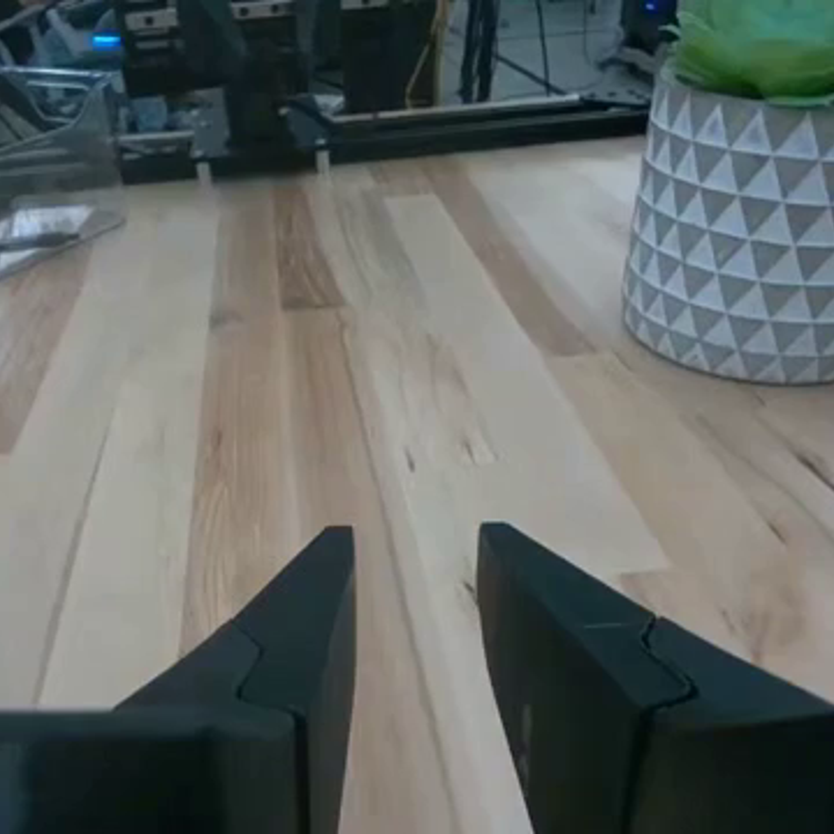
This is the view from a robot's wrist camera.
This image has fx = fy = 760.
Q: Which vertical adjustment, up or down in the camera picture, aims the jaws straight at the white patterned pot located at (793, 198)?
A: Up
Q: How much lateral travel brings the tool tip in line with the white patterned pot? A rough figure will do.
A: Right 172 millimeters
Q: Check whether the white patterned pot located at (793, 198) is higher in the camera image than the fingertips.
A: Yes
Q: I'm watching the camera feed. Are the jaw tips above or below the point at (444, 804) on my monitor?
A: Above
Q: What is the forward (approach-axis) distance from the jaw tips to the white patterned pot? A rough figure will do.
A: 223 millimeters
